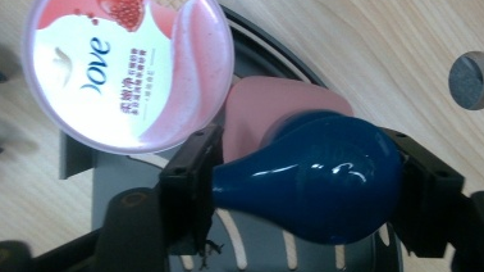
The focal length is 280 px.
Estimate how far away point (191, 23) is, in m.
0.133
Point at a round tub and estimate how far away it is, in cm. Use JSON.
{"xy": [128, 64], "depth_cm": 13.1}
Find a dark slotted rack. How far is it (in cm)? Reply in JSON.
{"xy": [356, 262], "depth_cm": 23.0}
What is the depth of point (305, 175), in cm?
7.6
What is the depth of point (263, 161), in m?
0.079
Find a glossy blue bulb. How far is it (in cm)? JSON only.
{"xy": [314, 186], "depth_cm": 7.6}
